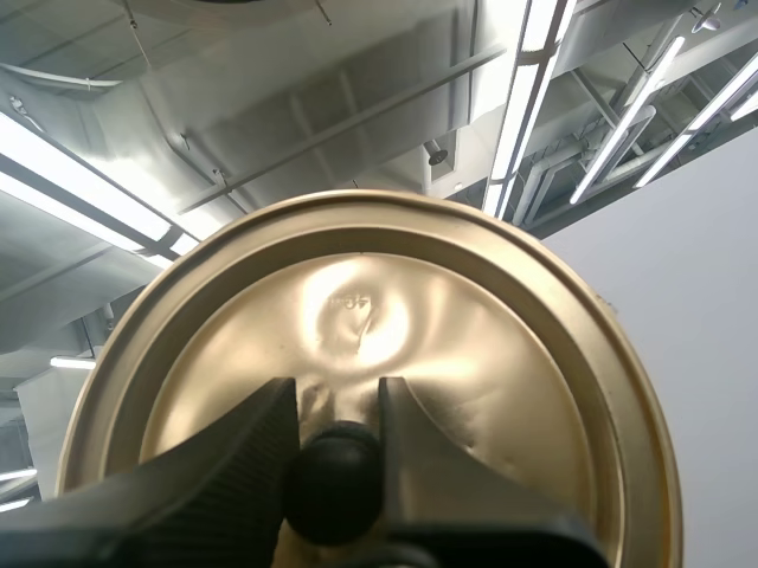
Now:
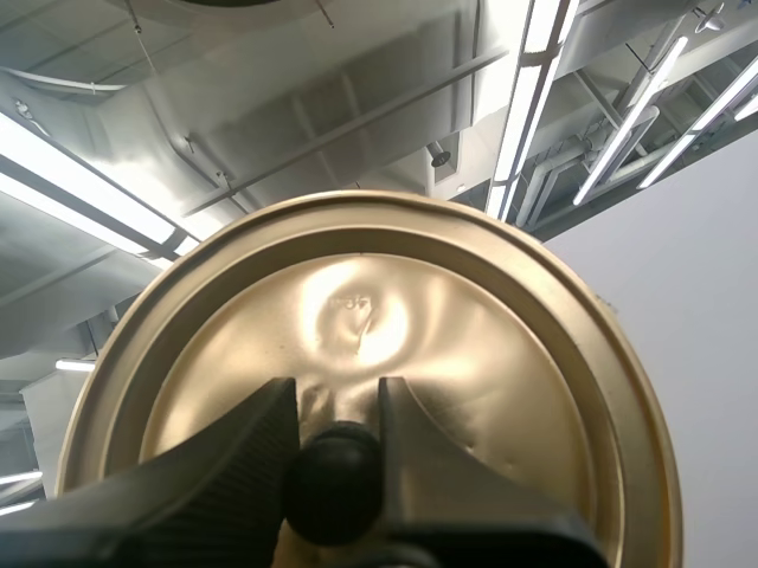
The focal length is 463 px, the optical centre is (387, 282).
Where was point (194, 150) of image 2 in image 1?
[190, 147]
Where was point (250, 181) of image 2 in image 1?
[247, 178]
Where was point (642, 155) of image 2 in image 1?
[639, 154]
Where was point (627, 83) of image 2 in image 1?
[624, 82]
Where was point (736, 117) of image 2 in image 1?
[731, 117]
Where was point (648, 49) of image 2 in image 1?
[645, 48]
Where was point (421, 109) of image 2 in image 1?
[418, 107]
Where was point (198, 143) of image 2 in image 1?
[194, 140]
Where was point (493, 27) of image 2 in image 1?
[491, 25]
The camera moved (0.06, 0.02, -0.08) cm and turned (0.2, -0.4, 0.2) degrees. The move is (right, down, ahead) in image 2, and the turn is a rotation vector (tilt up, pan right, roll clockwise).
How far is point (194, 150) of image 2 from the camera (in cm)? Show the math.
Match in image 1: (190, 147)
Lens distortion: small
With the camera's turn undone = (190, 147) rotated by (-0.2, 0.4, -0.2) degrees = (194, 150)
Parallax in x = 194 − 194 = 0 px, too small to triangulate
Depth by eye ≈ 178.5 cm
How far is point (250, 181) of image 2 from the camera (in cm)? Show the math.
Match in image 1: (247, 178)
Lens distortion: small
With the camera's turn undone = (247, 178) rotated by (-0.2, 0.4, -0.2) degrees = (250, 180)
Parallax in y = 180 − 181 = -1 px, too small to triangulate
Depth by eye ≈ 200.7 cm
